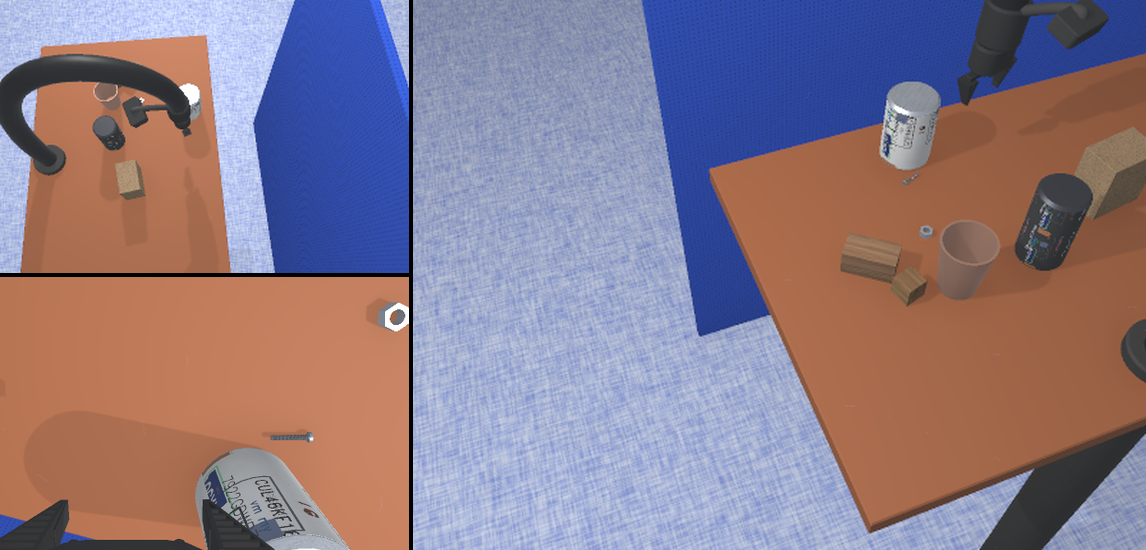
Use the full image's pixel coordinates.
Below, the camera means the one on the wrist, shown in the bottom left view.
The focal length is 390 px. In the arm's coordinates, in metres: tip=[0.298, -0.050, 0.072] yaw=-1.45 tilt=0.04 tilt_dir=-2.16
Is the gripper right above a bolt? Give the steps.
Bolt: at (305, 437)
Where the gripper would land: (138, 427)
Offset right in the image ≈ 0.120 m
Offset up in the image ≈ -0.007 m
Image right, in the arm's axes = (cos(yaw), sin(yaw)) = (cos(-1.45), sin(-1.45)) = (0.121, -0.993)
Image up, in the arm's axes = (-sin(yaw), cos(yaw)) = (0.993, 0.121)
Move = offset right · image right + offset up · image up = 0.120 · (0.121, -0.993) + (-0.007) · (0.993, 0.121) = (0.008, -0.120) m
Target = tip + move = (0.298, -0.050) + (0.008, -0.120) = (0.306, -0.170) m
Distance to move = √(0.008² + (-0.120)²) = 0.120 m
Lined up (within 0.02 m)? 0.120 ≥ 0.02, so no
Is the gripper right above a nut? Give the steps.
Nut: at (400, 319)
Where the gripper would land: (138, 427)
Offset right in the image ≈ 0.174 m
Offset up in the image ≈ 0.077 m
Image right, in the arm's axes = (cos(yaw), sin(yaw)) = (cos(-1.45), sin(-1.45)) = (0.121, -0.993)
Image up, in the arm's axes = (-sin(yaw), cos(yaw)) = (0.993, 0.121)
Move = offset right · image right + offset up · image up = 0.174 · (0.121, -0.993) + 0.077 · (0.993, 0.121) = (0.098, -0.163) m
Target = tip + move = (0.298, -0.050) + (0.098, -0.163) = (0.396, -0.213) m
Distance to move = √(0.098² + (-0.163)²) = 0.190 m
Lined up (within 0.02 m)? 0.190 ≥ 0.02, so no
